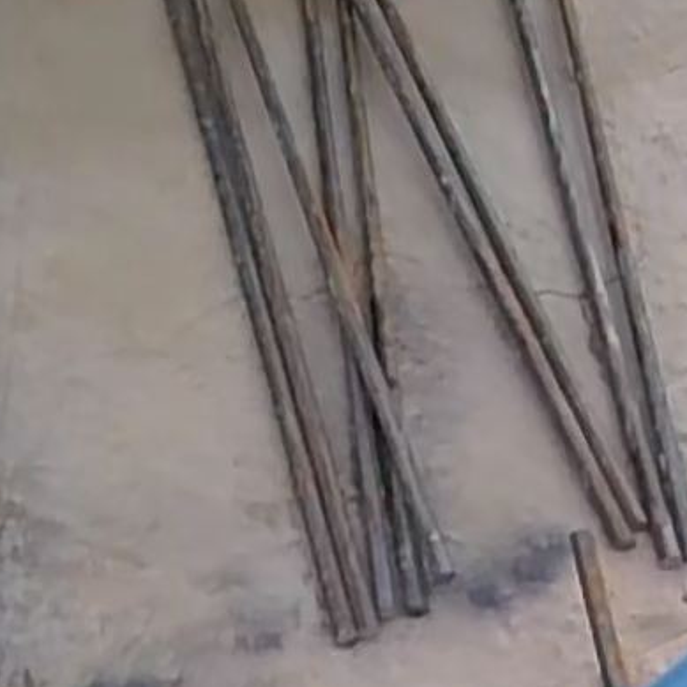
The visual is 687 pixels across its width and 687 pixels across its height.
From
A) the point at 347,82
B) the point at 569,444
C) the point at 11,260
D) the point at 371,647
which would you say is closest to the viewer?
the point at 371,647

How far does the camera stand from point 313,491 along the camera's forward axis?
743 millimetres

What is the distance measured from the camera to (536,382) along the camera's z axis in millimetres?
792

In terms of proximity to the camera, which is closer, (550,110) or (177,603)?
(177,603)

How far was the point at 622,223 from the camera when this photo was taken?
89.1 centimetres

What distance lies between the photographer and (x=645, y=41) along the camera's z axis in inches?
39.77

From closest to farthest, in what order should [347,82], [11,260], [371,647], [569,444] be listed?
1. [371,647]
2. [569,444]
3. [11,260]
4. [347,82]

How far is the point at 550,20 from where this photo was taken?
1.012 m

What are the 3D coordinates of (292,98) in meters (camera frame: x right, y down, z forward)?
(-0.036, -0.172, 0.936)

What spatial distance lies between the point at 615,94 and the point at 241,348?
1.175 ft

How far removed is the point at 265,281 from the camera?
2.792 feet

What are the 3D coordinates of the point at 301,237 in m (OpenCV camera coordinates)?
(-0.027, -0.068, 0.867)

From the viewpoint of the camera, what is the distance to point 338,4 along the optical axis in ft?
3.387

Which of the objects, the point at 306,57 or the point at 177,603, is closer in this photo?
the point at 177,603

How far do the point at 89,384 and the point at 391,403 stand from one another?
17.7cm

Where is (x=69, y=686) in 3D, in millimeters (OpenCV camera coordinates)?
(-130, 162, 666)

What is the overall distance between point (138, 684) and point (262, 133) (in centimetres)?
39.9

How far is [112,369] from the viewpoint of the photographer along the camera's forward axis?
31.66 inches

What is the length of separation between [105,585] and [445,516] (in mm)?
181

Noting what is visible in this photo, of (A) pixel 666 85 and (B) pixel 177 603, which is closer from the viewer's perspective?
(B) pixel 177 603

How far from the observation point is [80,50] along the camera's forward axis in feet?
3.277

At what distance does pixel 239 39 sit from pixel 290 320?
0.275 metres

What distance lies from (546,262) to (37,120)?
371mm
